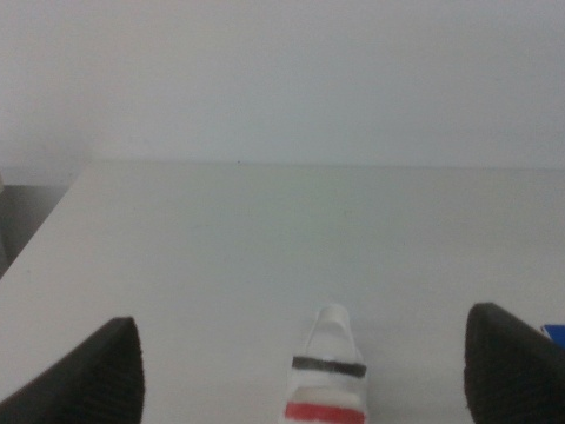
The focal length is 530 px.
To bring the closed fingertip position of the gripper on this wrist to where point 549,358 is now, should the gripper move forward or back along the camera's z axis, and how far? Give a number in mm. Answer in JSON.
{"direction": "back", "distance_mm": 31}

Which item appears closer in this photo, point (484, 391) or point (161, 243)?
point (484, 391)

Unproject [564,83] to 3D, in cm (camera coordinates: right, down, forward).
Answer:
(32.3, -14.8, 60.6)

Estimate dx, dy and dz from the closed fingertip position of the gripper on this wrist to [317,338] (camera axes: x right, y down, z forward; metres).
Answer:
(0.016, 0.056, 0.237)

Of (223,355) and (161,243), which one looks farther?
(161,243)

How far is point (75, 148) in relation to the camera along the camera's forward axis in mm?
645

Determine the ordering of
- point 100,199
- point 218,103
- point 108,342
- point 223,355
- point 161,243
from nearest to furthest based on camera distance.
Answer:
point 108,342 → point 223,355 → point 161,243 → point 100,199 → point 218,103

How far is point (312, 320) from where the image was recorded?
382 mm

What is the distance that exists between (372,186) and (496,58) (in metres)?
0.199

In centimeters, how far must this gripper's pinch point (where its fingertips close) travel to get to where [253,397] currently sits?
21.9

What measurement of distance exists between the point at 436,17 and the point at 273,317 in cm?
38.3

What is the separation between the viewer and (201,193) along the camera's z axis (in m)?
0.570

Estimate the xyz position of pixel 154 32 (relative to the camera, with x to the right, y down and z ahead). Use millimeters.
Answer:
(-138, -195, 584)

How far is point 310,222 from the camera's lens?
1.683 feet

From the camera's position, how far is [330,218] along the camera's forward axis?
1.710 feet

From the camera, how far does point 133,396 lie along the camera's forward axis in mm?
110

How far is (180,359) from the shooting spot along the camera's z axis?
34.7 cm

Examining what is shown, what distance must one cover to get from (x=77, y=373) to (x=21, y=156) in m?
0.633

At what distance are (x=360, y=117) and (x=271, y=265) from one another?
0.256 m

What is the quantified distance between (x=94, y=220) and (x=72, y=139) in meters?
0.172

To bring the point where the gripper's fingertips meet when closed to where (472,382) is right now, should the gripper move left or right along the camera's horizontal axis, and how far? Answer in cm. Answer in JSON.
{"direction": "right", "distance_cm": 3.4}

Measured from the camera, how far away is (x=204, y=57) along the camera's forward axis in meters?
0.594

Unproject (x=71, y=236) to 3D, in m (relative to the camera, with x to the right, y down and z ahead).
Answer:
(-0.191, 0.022, 0.488)

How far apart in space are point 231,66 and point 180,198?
16.1 cm

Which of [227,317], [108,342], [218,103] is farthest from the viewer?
[218,103]

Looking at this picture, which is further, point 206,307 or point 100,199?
point 100,199

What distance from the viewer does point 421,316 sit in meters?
0.388
